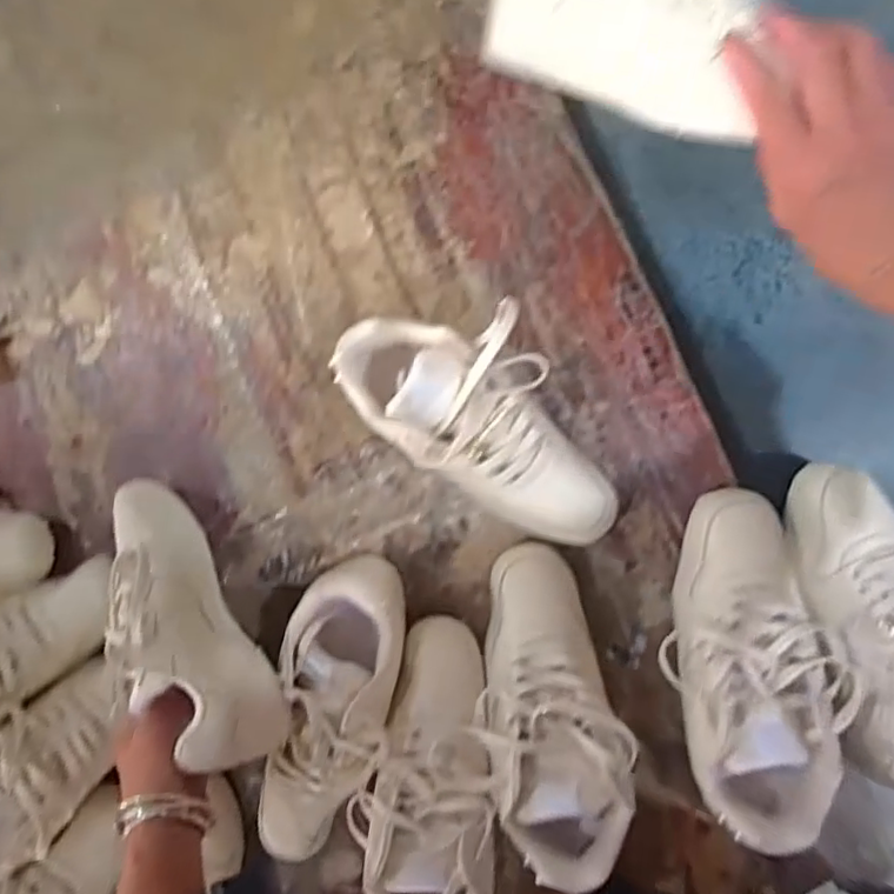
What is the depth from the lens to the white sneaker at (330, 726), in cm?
58.0
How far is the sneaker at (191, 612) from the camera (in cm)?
56.2
